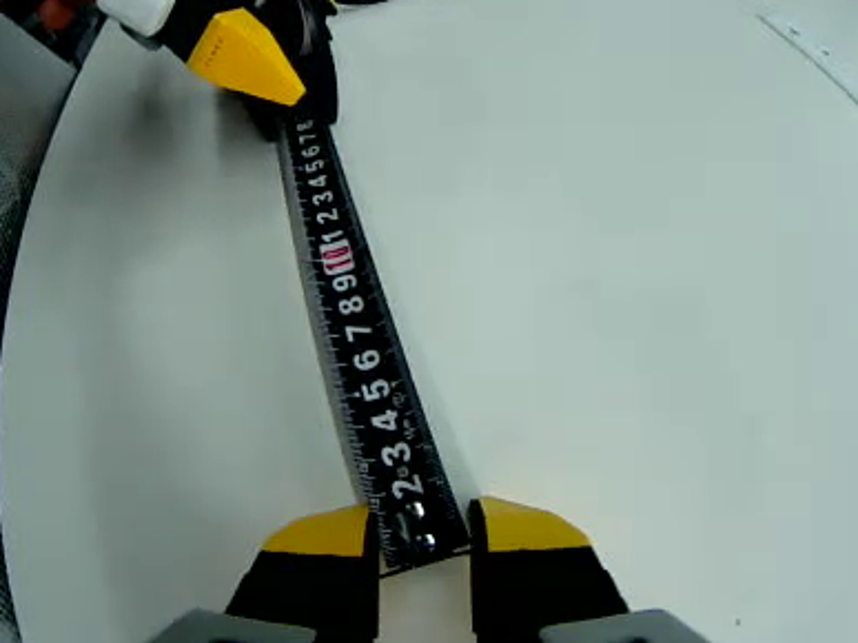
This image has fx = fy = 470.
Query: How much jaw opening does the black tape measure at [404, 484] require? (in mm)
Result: 24
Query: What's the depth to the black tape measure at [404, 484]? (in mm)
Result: 116
